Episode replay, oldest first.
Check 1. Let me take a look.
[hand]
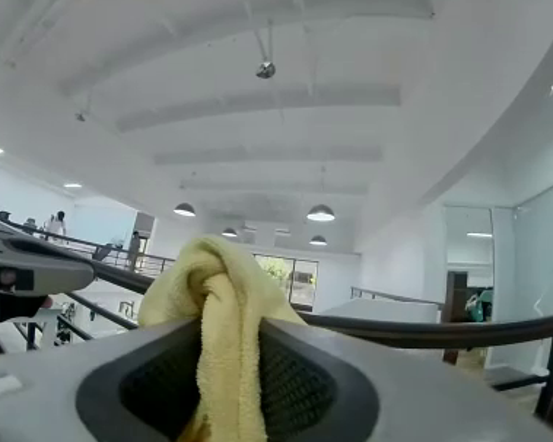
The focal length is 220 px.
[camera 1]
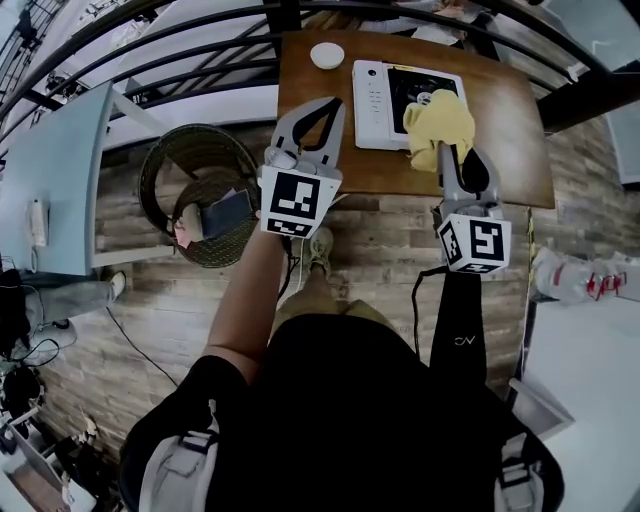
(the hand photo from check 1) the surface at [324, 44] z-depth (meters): 2.2
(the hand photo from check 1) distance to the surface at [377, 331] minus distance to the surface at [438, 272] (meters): -2.2
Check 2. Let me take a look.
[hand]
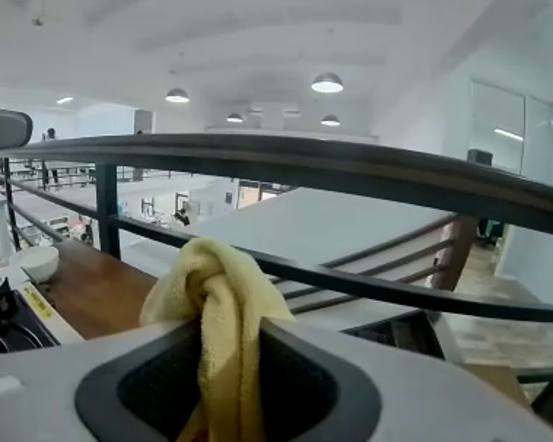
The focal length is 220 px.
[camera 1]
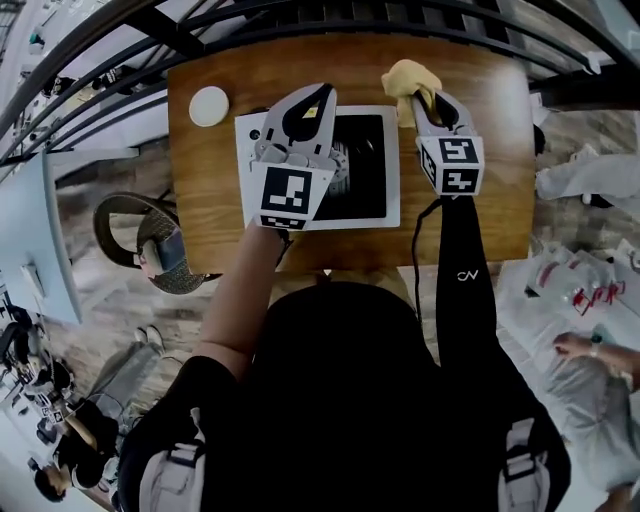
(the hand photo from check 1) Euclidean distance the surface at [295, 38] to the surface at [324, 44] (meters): 0.4
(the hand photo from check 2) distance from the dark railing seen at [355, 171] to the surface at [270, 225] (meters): 1.7
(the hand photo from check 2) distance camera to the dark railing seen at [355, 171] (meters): 0.3
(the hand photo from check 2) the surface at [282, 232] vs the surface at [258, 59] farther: surface at [258, 59]
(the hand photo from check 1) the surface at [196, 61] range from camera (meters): 2.4
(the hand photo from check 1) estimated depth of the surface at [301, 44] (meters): 2.2
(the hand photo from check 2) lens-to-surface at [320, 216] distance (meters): 1.9
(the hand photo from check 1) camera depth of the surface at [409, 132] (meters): 2.7
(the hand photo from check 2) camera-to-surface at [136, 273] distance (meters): 0.4
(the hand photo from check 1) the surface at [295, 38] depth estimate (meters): 2.1
